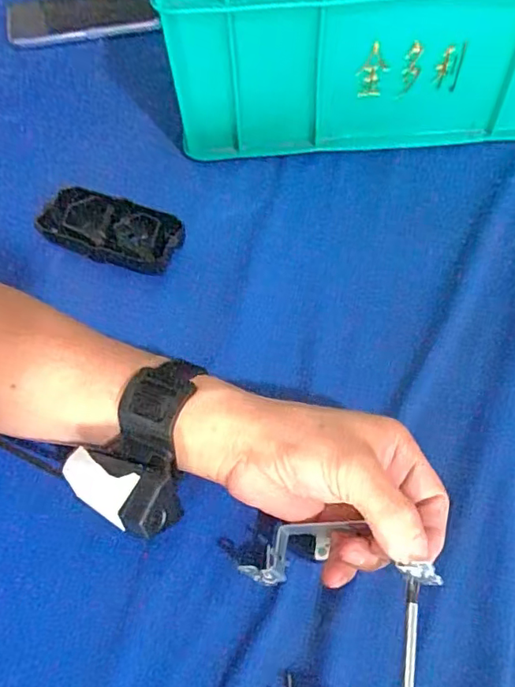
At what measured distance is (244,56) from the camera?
0.46 meters

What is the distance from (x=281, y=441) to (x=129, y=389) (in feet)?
0.30

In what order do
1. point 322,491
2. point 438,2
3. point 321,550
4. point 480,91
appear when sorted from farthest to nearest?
point 480,91 → point 438,2 → point 321,550 → point 322,491

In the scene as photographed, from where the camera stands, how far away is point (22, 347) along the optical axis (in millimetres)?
326

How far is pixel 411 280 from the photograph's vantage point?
1.851 feet

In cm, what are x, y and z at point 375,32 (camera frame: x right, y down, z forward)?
(9.1, -22.9, 44.9)

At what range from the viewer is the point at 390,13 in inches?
17.23

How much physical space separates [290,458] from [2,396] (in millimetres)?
180

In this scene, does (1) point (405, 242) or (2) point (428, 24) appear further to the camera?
(1) point (405, 242)

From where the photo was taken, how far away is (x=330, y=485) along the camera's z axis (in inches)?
10.11

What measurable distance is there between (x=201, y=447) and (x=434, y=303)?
14.10 inches

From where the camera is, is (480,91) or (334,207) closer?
(480,91)

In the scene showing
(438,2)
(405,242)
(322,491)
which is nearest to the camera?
(322,491)

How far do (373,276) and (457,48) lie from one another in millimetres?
203

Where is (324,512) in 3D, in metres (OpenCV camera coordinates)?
(0.039, 0.099, 0.295)

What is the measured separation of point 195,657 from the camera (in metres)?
0.30

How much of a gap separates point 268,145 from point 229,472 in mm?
331

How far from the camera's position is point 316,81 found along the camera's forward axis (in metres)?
0.48

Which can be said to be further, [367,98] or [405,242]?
[405,242]

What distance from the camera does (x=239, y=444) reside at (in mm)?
282

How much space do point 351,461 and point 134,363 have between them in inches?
5.66

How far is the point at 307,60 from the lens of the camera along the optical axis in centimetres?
46.5

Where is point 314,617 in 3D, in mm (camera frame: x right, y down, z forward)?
(33, 161, 291)
